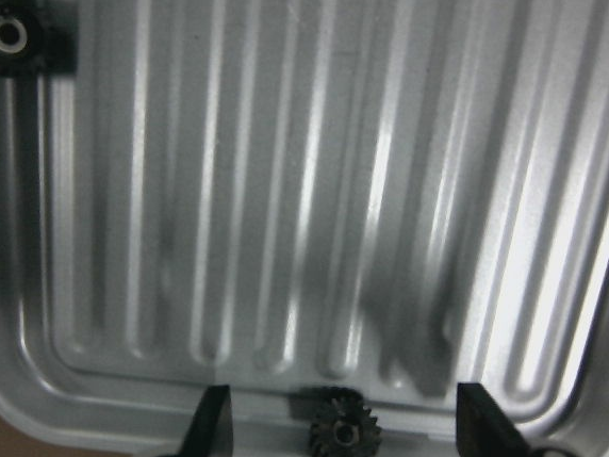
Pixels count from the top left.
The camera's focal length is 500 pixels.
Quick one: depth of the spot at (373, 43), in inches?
I'd estimate 5.4 in.
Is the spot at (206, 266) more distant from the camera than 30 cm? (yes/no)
No.
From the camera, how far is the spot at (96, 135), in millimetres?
144 mm, roughly.
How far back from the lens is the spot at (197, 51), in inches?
Around 5.4 in.
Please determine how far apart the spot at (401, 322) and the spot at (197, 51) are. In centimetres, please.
The distance is about 10.1 cm.
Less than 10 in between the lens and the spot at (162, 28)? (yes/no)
Yes.
